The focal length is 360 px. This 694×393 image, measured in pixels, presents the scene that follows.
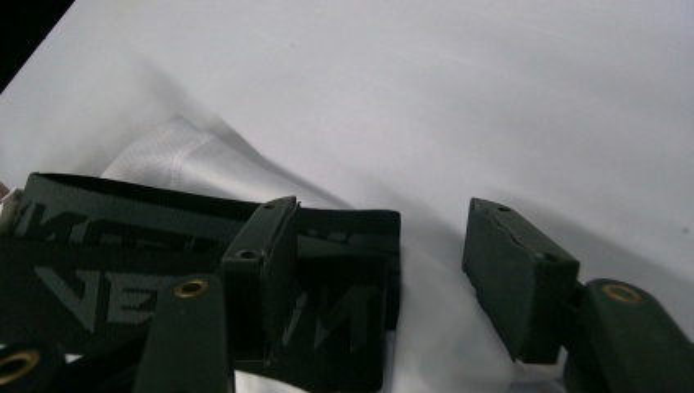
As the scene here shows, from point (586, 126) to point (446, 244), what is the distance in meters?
0.06

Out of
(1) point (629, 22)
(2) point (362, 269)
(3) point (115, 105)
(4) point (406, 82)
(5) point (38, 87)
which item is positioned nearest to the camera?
(2) point (362, 269)

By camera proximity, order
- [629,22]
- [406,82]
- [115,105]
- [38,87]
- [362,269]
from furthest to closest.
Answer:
[38,87] > [115,105] > [406,82] > [629,22] > [362,269]

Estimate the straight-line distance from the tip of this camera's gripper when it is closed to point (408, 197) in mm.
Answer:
26

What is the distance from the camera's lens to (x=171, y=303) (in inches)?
2.41

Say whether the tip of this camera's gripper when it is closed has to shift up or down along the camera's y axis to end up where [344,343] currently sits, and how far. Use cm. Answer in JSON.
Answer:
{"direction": "down", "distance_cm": 2.9}

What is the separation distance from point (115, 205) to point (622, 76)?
174 mm

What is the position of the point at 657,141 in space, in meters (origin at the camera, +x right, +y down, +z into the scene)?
(0.089, -0.016, 0.101)

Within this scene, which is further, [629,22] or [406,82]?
[406,82]

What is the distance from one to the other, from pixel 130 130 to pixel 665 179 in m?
0.29

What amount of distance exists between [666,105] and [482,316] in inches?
3.29

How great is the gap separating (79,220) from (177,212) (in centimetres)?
4.3

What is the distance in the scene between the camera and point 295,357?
9.0 cm

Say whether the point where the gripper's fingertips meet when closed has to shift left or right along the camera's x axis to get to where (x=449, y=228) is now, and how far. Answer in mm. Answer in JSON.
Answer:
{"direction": "right", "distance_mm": 26}

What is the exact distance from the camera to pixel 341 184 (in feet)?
0.49

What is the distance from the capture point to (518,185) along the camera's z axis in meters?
0.12

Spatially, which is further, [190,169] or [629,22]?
[190,169]

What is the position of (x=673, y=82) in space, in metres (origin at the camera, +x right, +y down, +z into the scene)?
(0.096, -0.034, 0.104)

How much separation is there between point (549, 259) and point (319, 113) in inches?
4.88

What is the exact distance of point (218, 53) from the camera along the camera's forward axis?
23.0cm

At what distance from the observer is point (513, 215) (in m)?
0.08

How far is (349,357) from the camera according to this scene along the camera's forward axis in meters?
0.09

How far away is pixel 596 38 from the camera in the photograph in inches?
4.67

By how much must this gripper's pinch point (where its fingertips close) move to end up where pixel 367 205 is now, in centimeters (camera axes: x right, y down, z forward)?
(-0.1, -0.5, 2.7)

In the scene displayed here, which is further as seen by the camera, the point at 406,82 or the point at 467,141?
the point at 406,82

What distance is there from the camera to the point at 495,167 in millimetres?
120

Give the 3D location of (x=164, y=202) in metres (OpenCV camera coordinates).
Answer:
(-0.059, 0.001, 0.114)
